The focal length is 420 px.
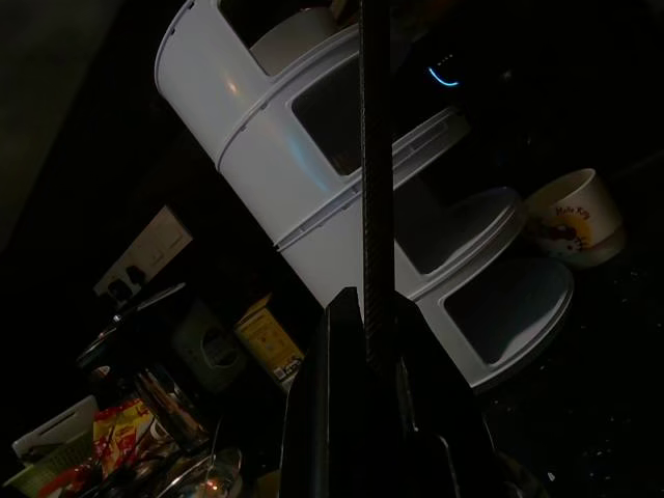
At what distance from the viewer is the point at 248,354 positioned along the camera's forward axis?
0.685 metres

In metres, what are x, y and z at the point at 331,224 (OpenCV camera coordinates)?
(-0.003, -0.013, 0.369)

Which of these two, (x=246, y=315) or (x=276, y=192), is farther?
(x=246, y=315)

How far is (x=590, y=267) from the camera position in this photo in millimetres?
432

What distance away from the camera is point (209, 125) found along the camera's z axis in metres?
0.392

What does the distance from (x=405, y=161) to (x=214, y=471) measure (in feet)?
1.108

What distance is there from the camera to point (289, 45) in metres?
0.403

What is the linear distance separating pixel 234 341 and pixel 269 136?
0.416 m

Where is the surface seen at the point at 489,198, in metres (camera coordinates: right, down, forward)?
(0.164, -0.043, 0.449)

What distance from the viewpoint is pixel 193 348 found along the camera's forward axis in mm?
622

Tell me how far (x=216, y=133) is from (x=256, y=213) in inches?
3.39

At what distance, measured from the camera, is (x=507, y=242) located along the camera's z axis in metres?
0.373

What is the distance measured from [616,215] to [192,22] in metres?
0.439

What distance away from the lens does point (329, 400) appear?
65 mm

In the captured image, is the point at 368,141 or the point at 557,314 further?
the point at 557,314

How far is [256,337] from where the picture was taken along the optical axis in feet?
2.222

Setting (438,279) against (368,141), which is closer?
(368,141)

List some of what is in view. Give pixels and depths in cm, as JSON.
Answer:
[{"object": "rod", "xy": [374, 156], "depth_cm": 7.6}]
